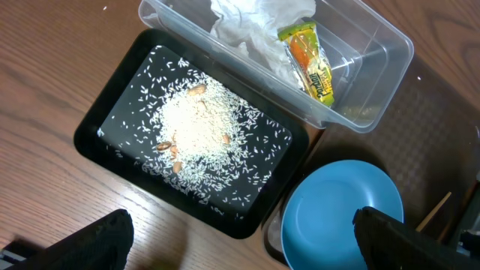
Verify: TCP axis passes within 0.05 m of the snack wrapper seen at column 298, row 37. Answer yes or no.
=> no
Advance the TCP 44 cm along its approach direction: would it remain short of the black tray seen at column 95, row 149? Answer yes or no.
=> no
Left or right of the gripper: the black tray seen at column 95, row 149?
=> left
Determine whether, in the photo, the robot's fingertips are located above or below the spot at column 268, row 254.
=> above
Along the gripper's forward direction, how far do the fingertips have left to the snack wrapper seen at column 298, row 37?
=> 28.3 cm
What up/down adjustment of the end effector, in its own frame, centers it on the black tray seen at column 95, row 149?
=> down: 9.1 cm
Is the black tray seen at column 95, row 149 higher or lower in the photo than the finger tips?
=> higher
